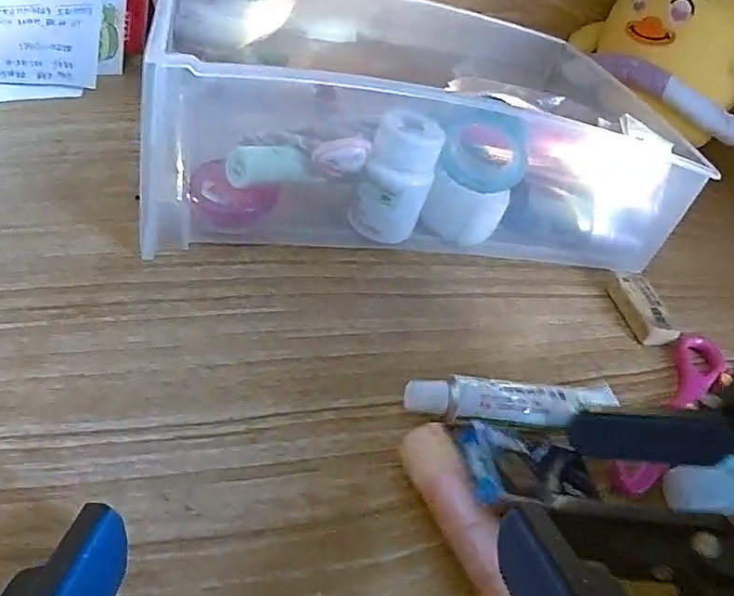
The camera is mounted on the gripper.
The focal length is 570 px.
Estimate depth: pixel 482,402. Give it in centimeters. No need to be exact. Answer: Roughly 17 centimeters from the viewpoint.
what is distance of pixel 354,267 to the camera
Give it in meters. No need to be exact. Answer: The camera is 0.22 meters from pixel 354,267.
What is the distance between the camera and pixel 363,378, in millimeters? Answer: Roughly 183 millimeters from the viewpoint.
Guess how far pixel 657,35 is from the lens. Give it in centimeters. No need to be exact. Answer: Around 39 centimeters.
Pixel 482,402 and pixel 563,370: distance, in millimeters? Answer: 59 millimeters
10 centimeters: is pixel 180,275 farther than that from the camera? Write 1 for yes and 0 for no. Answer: 1
